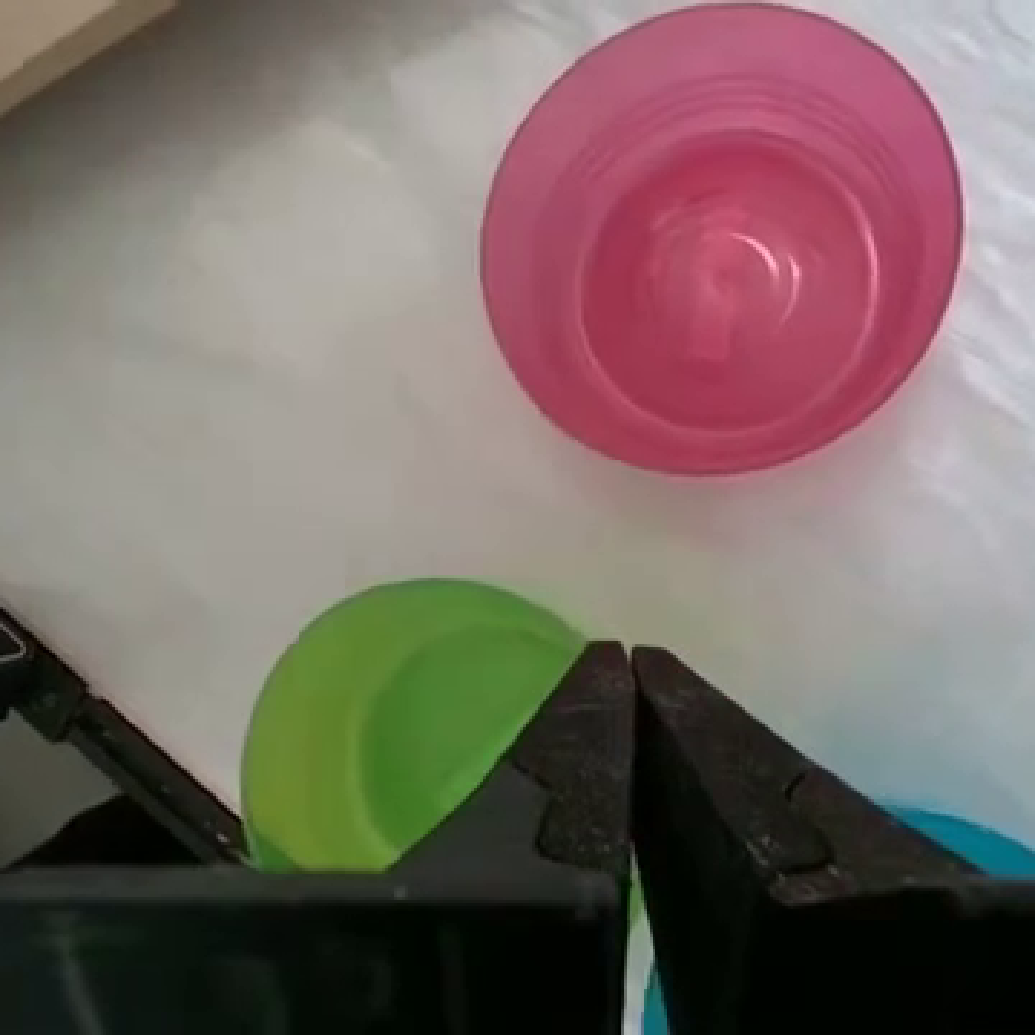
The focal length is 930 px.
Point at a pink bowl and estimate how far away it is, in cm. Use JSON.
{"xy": [723, 214], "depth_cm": 28.5}
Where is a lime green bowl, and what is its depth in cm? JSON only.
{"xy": [418, 674], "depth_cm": 30.4}
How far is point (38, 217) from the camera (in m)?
0.36
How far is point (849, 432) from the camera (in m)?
0.28
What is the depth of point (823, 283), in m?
0.28
